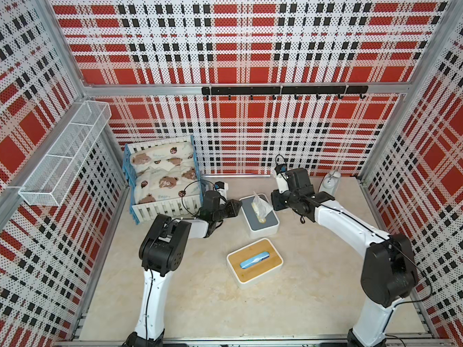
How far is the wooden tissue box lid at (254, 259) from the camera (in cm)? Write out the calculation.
Edges: (232, 269), (275, 249)
True size ≈ 17.6 cm
Apparent size = √((275 - 232)² + (269 - 249)²) = 47 px
Focal length ≈ 250 px
Distance = focal length · true size / apparent size = 250 · 17.6 / 47 = 93.6 cm
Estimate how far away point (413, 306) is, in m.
0.849
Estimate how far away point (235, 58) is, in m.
0.851
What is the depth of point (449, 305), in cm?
78.4
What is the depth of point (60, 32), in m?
0.775
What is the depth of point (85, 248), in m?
0.949
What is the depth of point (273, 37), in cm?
80.0
